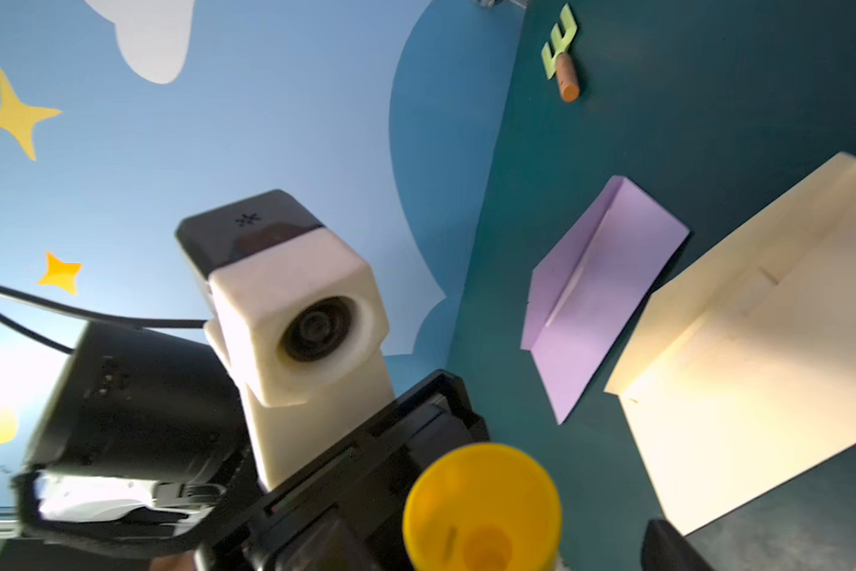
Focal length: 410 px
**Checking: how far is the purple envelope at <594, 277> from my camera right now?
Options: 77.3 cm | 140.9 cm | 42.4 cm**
42.4 cm

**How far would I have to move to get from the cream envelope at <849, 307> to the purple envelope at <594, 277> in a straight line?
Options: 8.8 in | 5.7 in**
8.8 in

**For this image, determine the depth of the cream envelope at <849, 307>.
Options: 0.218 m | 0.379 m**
0.218 m

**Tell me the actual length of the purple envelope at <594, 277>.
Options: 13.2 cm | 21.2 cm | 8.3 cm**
21.2 cm

